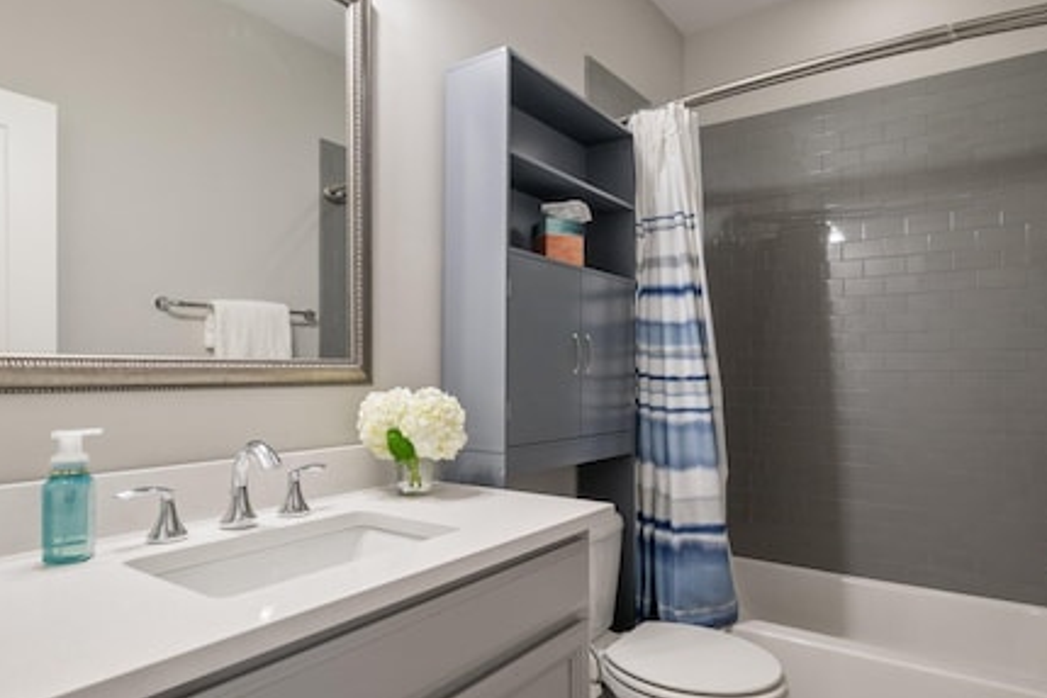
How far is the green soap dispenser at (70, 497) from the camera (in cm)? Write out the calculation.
Edge pixels: (73, 428), (65, 564)
Physical span: about 19.4 cm
Span in pixels = sqrt((73 - 65)^2 + (564 - 428)^2) = 136 px
Focal length: about 630 px
Depth = focal length * physical span / span in pixels = 630 * 19.4 / 136 = 89.9 cm
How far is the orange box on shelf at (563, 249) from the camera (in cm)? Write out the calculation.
Edge pixels: (535, 247), (586, 251)
Physical span: about 14.2 cm
Span in pixels = sqrt((586 - 535)^2 + (251 - 247)^2) = 51 px
Depth = focal length * physical span / span in pixels = 630 * 14.2 / 51 = 175.4 cm
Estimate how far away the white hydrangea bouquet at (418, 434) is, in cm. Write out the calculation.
Edge pixels: (357, 436), (467, 436)
Physical span: about 23.1 cm
Span in pixels = 467 - 357 = 110 px
Depth = focal length * physical span / span in pixels = 630 * 23.1 / 110 = 132.3 cm
